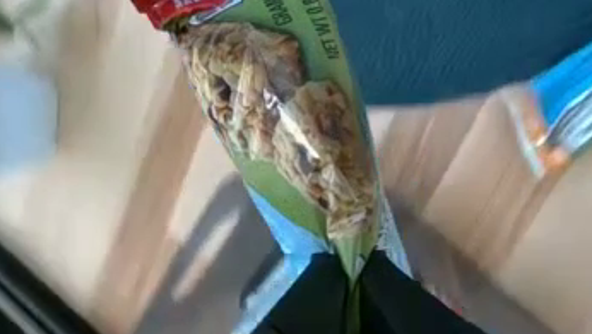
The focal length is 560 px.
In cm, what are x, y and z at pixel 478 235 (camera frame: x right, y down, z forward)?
(8.5, 3.2, 25.6)

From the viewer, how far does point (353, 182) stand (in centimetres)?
9.6

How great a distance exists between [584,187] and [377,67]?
106 millimetres

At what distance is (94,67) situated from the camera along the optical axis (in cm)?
36.2

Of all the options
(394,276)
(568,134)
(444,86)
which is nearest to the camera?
(394,276)

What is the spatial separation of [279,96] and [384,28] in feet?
0.588

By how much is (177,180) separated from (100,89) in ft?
0.270

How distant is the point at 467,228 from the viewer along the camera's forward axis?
0.257m

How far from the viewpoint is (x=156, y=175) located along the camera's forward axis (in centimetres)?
34.8

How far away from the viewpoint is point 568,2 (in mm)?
223

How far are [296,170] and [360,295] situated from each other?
0.024 meters

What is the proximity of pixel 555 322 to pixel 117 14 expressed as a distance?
11.68 inches

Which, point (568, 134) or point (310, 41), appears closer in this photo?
point (310, 41)

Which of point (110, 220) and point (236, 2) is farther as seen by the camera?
point (110, 220)

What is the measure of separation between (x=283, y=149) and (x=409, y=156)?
17.7 cm

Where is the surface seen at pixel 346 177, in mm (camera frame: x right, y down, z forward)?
(9, 2, 96)

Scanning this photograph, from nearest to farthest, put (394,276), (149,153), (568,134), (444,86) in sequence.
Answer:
1. (394,276)
2. (568,134)
3. (444,86)
4. (149,153)

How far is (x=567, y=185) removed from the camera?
23.4 cm

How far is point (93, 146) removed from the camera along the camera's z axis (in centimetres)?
37.3

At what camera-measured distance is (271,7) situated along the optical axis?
98 millimetres

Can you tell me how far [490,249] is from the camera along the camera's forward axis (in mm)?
253

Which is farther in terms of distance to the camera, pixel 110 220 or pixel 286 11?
pixel 110 220

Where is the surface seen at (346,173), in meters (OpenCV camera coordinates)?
(0.009, 0.001, 0.096)
